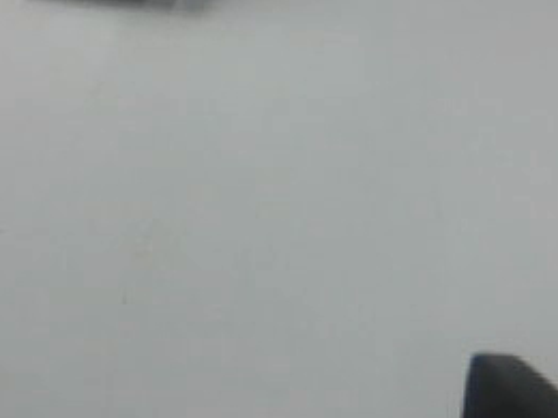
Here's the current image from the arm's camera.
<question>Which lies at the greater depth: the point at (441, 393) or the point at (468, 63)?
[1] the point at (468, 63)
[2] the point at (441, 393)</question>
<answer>[1] the point at (468, 63)</answer>
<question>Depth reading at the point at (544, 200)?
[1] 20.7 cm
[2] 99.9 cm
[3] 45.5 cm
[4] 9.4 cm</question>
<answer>[3] 45.5 cm</answer>
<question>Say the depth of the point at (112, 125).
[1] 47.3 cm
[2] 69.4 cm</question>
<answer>[1] 47.3 cm</answer>
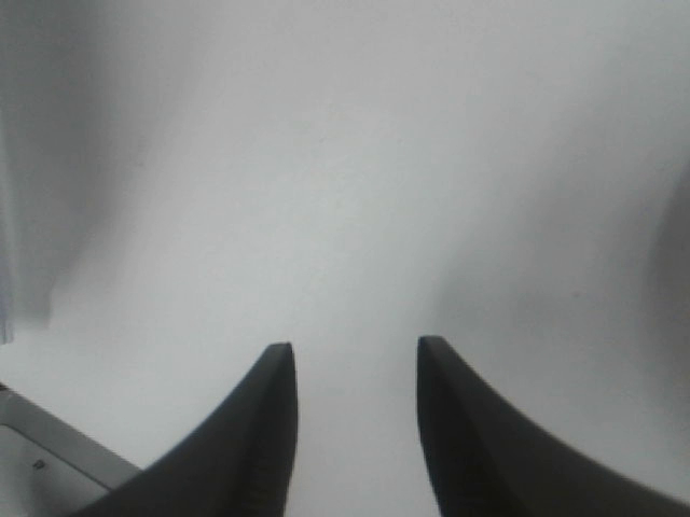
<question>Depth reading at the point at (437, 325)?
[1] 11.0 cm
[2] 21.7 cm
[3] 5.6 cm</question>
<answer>[2] 21.7 cm</answer>
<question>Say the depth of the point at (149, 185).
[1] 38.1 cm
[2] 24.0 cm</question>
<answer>[2] 24.0 cm</answer>
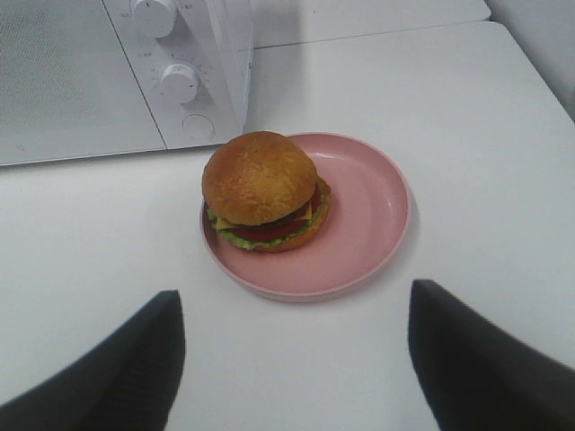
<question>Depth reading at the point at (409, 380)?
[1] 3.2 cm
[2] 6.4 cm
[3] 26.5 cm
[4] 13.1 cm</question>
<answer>[3] 26.5 cm</answer>
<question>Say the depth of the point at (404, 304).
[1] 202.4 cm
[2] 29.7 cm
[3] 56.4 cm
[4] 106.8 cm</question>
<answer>[2] 29.7 cm</answer>
